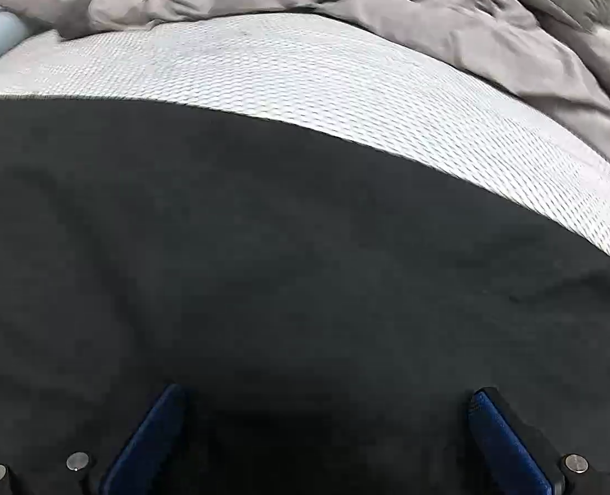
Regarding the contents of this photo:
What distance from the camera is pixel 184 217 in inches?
5.81

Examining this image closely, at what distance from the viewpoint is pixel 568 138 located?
318 mm

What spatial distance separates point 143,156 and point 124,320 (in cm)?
10.2

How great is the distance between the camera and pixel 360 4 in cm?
41.1

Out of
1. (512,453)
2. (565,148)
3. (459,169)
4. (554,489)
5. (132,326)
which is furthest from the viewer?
(565,148)

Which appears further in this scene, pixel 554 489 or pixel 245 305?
pixel 245 305

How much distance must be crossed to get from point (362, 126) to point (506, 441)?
0.675 ft

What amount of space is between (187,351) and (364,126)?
18.5cm

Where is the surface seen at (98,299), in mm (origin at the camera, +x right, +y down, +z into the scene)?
(-82, 18, 117)

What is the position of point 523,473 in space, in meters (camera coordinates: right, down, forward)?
(0.055, 0.055, 0.059)

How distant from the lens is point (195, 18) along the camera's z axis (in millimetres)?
409

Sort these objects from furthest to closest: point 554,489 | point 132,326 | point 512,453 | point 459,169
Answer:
point 459,169
point 132,326
point 512,453
point 554,489

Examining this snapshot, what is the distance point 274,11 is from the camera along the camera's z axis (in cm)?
44.1

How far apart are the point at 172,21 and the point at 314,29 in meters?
0.213

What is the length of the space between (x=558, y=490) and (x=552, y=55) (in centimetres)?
50.6

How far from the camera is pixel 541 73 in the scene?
0.326 m

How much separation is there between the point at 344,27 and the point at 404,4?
99 millimetres

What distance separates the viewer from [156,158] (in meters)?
0.173

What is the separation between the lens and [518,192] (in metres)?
0.210

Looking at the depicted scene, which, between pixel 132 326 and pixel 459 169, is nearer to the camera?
pixel 132 326

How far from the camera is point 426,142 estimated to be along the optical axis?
0.225 m

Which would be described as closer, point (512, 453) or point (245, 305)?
point (512, 453)

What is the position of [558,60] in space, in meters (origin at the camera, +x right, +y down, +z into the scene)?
(0.330, -0.272, 0.316)
